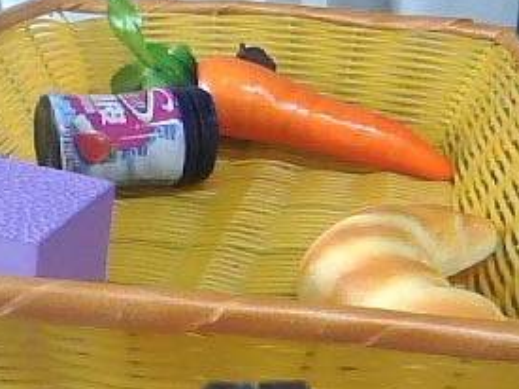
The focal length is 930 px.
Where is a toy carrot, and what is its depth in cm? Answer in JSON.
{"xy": [263, 104], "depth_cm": 46.7}
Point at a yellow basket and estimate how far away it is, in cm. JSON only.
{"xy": [6, 363], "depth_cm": 24.2}
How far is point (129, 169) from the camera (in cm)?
43.3
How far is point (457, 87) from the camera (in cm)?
54.2
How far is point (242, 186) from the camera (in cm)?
46.9
